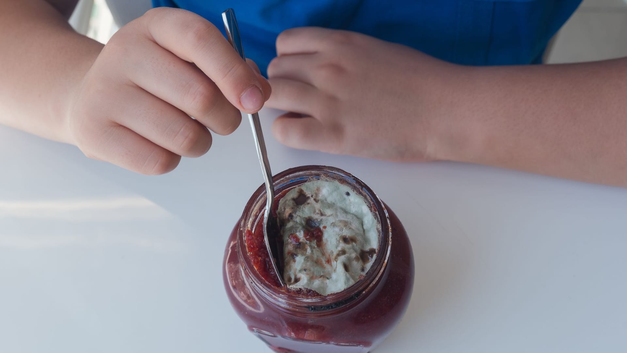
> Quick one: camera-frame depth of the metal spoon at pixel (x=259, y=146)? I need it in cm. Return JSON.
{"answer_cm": 26.5}
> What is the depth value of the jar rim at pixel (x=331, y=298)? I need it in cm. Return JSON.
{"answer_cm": 24.4}
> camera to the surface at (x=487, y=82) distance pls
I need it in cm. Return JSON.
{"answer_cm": 34.8}
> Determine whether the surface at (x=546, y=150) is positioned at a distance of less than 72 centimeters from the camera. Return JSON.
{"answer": true}
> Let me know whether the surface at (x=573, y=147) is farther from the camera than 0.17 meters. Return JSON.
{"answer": true}
